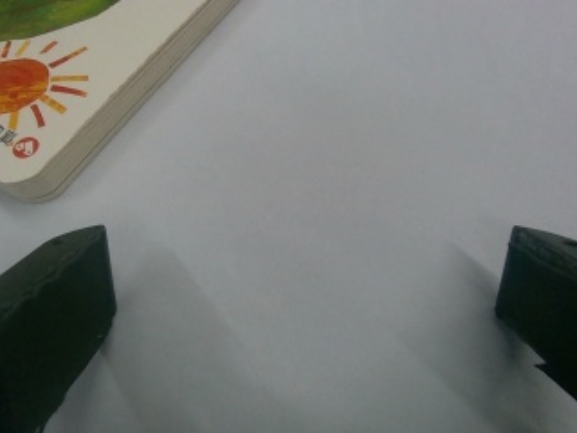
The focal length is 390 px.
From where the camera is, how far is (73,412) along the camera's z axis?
8.4 centimetres

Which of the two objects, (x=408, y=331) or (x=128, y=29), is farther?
(x=128, y=29)

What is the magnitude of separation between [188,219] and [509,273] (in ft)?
0.251

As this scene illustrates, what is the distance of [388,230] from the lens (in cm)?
10.7

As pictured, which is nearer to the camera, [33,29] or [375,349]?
[375,349]

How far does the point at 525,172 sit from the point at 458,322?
52 mm

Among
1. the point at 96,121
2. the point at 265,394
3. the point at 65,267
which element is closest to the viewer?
the point at 65,267

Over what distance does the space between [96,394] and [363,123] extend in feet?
0.336

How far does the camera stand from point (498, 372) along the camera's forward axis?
92mm

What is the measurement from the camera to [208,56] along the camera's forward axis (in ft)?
0.440

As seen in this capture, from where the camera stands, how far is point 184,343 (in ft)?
0.299

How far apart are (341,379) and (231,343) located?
26 millimetres

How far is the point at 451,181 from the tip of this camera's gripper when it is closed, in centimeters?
4.6

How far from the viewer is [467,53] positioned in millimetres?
138

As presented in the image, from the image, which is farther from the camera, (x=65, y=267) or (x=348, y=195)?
(x=348, y=195)

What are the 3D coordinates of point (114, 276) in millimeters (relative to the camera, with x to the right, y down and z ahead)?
(-44, 15, 97)

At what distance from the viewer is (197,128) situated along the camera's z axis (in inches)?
4.71

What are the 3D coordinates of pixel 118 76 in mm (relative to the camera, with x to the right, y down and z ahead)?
(-50, -41, 113)

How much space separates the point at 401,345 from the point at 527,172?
0.065 meters

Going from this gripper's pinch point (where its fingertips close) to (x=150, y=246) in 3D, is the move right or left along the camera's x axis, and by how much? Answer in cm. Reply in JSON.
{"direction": "left", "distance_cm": 4.0}

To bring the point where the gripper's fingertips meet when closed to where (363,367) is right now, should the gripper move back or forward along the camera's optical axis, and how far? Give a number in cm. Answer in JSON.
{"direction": "back", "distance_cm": 2.2}

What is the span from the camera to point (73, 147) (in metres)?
0.104

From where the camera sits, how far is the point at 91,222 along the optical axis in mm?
105

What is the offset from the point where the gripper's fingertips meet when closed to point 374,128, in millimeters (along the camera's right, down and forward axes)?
(23, -33, 9)

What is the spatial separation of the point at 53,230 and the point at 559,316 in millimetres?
116

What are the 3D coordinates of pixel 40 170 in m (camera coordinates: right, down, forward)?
(-0.064, -0.012, 0.098)

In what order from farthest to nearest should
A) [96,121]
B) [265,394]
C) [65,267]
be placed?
1. [96,121]
2. [265,394]
3. [65,267]
